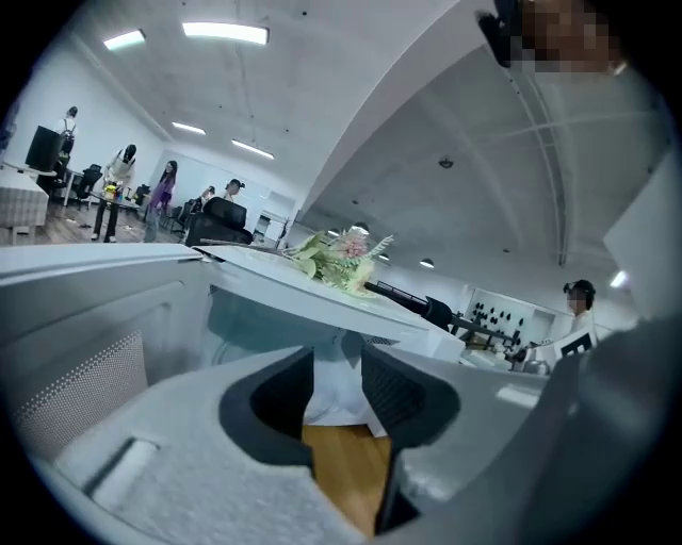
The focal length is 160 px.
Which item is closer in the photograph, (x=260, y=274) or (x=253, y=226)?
(x=260, y=274)

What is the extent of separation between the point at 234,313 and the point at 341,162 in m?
1.882

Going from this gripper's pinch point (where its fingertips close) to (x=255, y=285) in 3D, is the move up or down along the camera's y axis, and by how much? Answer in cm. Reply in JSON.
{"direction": "up", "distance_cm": 3.5}

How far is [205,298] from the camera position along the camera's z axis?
0.143 metres

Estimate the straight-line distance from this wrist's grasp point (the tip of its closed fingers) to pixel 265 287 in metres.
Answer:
0.108

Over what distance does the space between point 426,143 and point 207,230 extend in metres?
2.895

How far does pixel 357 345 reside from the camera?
340 millimetres

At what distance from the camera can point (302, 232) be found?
538.9 centimetres

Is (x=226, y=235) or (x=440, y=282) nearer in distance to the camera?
(x=226, y=235)

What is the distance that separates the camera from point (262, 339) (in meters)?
0.358

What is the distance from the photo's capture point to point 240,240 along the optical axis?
1.071 m

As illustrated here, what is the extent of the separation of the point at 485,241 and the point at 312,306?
4.783 meters

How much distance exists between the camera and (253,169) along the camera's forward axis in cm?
370.4

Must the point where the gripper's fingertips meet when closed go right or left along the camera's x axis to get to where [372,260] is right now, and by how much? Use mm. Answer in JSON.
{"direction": "right", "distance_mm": 44}

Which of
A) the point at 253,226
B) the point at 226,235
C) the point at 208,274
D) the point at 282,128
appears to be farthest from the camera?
the point at 253,226

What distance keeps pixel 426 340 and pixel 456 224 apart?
4157 mm

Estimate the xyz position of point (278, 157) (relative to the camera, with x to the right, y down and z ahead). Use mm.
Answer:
(-1596, -2802, 3393)

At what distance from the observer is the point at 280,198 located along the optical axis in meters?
4.235

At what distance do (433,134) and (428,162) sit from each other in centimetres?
53.2

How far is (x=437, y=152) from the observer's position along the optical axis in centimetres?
193.7

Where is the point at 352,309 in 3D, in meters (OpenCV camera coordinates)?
(0.012, 0.051, 0.196)

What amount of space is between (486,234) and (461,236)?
2.126ft

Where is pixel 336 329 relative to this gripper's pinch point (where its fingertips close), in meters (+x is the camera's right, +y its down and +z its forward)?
(-0.026, 0.127, 0.347)

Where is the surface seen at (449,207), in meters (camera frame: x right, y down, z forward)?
(2.257, -1.307, 2.917)

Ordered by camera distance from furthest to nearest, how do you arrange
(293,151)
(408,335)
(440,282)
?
(440,282), (293,151), (408,335)

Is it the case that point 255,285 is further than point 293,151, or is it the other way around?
point 293,151

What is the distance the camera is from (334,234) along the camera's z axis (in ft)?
18.541
